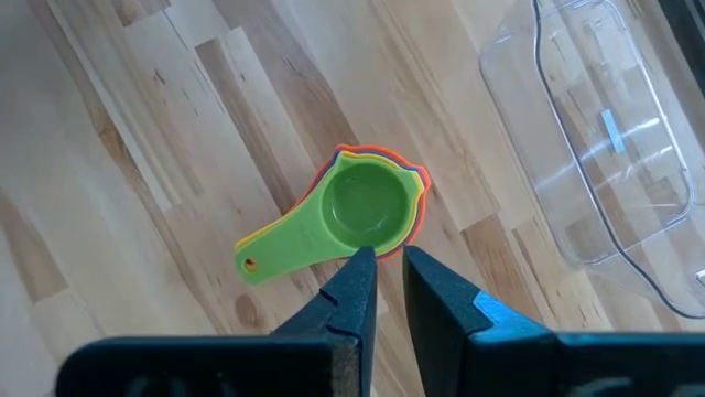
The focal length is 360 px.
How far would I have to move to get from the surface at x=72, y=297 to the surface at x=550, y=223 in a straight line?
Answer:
Around 42.3 centimetres.
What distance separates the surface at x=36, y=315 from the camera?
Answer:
Around 29.1 centimetres.
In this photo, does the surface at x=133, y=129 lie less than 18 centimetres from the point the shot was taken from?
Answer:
No.
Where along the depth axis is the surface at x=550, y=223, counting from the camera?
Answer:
Around 33.0 centimetres.
